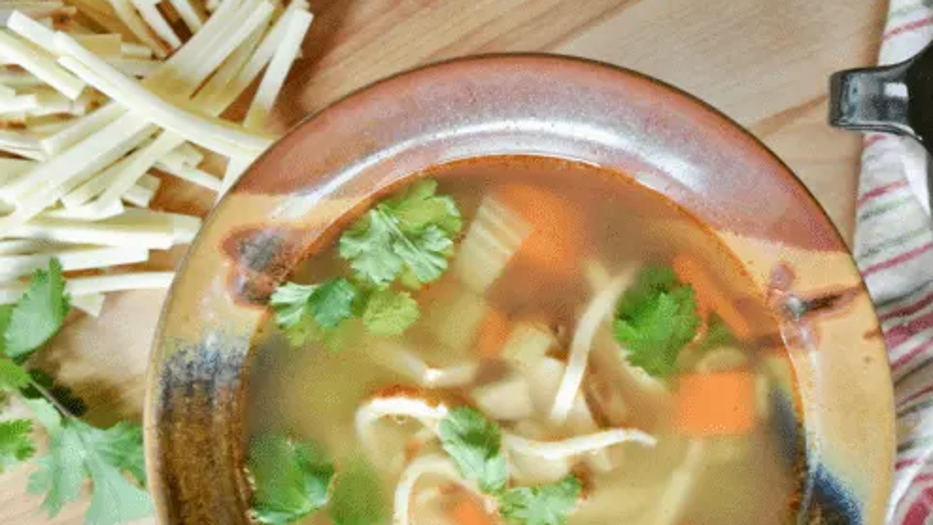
Work out how far the orange carrot piece at (544, 227) is from the camera's viewpoint. I'd estimate 0.558 meters.
depth from camera for the brown glazed bowl rim 0.539 meters from the camera.
Now find how far the orange carrot piece at (544, 227) is from the fresh herb garnish at (376, 269). The distance is about 0.053 meters.
Along the viewing direction, how far away is the fresh herb garnish at (376, 269)? The fresh herb garnish at (376, 269) sits about 0.549 meters away.
Checking: how far is the spot at pixel (63, 376) from my camera right now? The camera is 0.613 meters from the spot at pixel (63, 376).
So how far away from us is the spot at pixel (331, 191) in this picture? Somewhere near 0.543 meters.
the depth at the spot at pixel (399, 314)? 0.557 meters from the camera.
Camera distance of the spot at pixel (529, 21)? The spot at pixel (529, 21) sits about 0.598 meters away.
